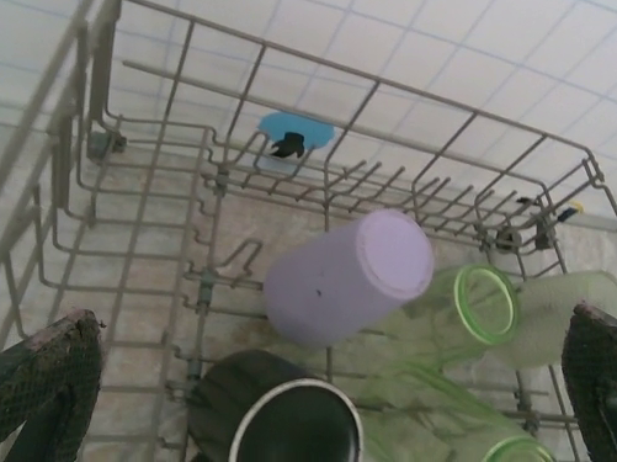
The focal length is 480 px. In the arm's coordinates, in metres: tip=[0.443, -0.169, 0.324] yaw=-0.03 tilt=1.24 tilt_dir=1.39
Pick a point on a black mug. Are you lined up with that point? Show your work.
Black mug: pixel (259, 409)
Going straight down, the gripper lands: below the picture
Offset right in the picture ≈ 0.038 m
Offset up in the picture ≈ 0.034 m
Picture right, in the arm's axes = (cos(yaw), sin(yaw)) = (cos(-0.03), sin(-0.03)) = (1.000, -0.030)
Picture up, in the arm's axes = (-sin(yaw), cos(yaw)) = (0.030, 1.000)
Move = offset right · picture right + offset up · picture up = 0.038 · (1.000, -0.030) + 0.034 · (0.030, 1.000) = (0.039, 0.033) m
New position = tip + move = (0.443, -0.169) + (0.039, 0.033) = (0.482, -0.136) m
Distance to move = √(0.039² + 0.033²) = 0.051 m
Lined up (within 0.02 m)? 0.051 ≥ 0.02, so no
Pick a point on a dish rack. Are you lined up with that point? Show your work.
Dish rack: pixel (102, 212)
Going straight down, the gripper lands: below the picture
Offset right in the picture ≈ -0.083 m
Offset up in the picture ≈ 0.215 m
Picture right, in the arm's axes = (cos(yaw), sin(yaw)) = (cos(-0.03), sin(-0.03)) = (1.000, -0.030)
Picture up, in the arm's axes = (-sin(yaw), cos(yaw)) = (0.030, 1.000)
Move = offset right · picture right + offset up · picture up = -0.083 · (1.000, -0.030) + 0.215 · (0.030, 1.000) = (-0.077, 0.217) m
New position = tip + move = (0.443, -0.169) + (-0.077, 0.217) = (0.366, 0.048) m
Distance to move = √((-0.077)² + 0.217²) = 0.230 m
Lined up (within 0.02 m)? 0.230 ≥ 0.02, so no
